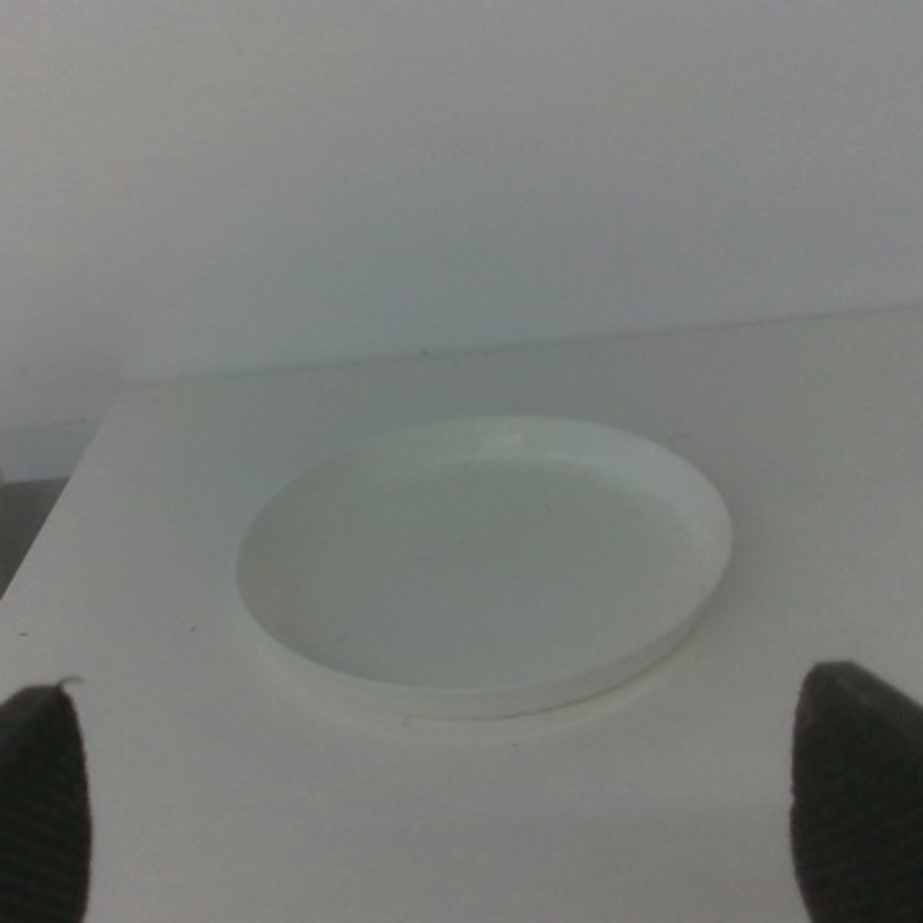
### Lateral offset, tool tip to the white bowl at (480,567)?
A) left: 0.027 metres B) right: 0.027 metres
B) right: 0.027 metres

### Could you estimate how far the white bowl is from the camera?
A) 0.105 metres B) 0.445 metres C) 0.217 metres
B) 0.445 metres

